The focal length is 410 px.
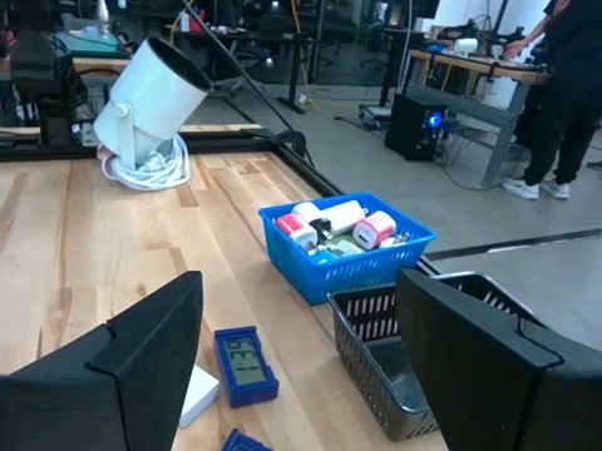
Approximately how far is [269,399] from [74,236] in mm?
304

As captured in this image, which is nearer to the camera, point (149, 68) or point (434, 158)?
point (149, 68)

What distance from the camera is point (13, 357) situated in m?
0.291

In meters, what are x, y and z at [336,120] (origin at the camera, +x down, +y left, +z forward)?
(-1.152, -0.384, 4.540)

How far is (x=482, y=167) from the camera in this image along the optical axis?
12.020 feet

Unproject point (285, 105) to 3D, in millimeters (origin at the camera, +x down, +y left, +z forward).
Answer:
(-1371, 187, 4678)

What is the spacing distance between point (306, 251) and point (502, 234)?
95.65 inches

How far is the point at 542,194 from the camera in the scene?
126.61 inches

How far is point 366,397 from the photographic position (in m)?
0.294

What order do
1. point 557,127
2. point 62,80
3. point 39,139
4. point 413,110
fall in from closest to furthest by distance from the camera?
point 62,80
point 39,139
point 557,127
point 413,110

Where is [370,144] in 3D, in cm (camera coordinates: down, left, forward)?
(-76.1, -64.5, 390.2)

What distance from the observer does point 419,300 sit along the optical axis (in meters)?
0.093

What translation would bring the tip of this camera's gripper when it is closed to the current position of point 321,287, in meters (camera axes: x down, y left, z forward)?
(0.038, -0.016, 0.267)

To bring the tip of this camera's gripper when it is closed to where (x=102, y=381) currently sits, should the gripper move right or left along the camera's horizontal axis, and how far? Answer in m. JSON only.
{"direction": "left", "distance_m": 0.030}

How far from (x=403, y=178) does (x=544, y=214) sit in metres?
0.966

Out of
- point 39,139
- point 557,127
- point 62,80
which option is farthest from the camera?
point 557,127

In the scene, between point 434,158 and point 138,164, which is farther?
point 434,158

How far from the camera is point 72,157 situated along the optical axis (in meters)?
0.643

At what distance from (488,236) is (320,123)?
2.431 metres

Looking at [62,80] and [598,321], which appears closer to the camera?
[62,80]

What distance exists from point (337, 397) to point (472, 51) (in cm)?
323.0

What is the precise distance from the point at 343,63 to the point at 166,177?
13.978 feet

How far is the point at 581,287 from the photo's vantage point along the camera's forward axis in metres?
2.111

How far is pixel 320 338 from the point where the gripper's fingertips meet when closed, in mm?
257

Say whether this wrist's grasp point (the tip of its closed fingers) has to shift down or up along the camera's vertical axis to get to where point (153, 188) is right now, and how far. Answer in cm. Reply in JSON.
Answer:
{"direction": "up", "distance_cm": 7.1}

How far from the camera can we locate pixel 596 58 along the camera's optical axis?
2321mm

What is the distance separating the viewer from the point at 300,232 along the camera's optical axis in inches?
15.60
